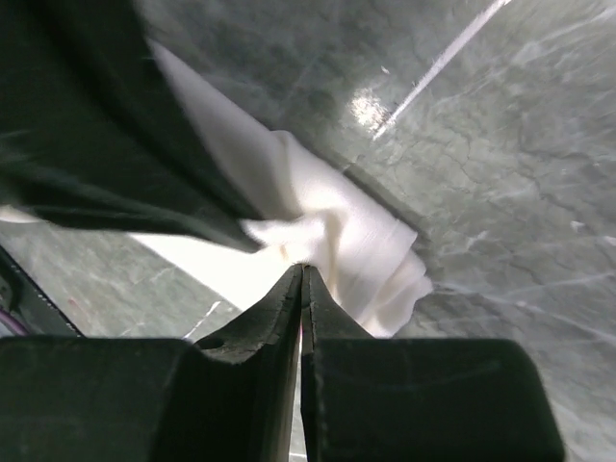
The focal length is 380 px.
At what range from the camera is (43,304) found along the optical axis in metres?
0.36

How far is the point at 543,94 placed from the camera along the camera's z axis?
0.367ft

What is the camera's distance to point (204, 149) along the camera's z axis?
0.12 meters

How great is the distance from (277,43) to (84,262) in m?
0.24

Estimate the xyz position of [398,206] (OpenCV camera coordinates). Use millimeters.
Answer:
(33, -9, 148)

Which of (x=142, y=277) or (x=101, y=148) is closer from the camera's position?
(x=101, y=148)

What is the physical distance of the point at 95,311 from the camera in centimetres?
31.4

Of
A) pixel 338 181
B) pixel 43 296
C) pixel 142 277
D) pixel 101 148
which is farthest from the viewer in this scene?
pixel 43 296

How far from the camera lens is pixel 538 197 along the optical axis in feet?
0.41

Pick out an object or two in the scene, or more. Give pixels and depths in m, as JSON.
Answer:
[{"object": "napkin", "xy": [361, 255], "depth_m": 0.152}]

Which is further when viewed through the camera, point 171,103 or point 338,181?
point 338,181

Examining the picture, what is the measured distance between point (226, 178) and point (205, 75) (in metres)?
0.06

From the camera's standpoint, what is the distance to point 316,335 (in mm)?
81

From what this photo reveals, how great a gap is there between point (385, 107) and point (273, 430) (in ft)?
0.35

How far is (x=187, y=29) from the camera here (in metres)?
0.16

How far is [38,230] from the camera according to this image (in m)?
0.30

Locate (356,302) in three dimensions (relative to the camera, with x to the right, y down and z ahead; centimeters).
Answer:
(1.7, 3.1, 15.7)

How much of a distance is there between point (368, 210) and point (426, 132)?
0.04 m
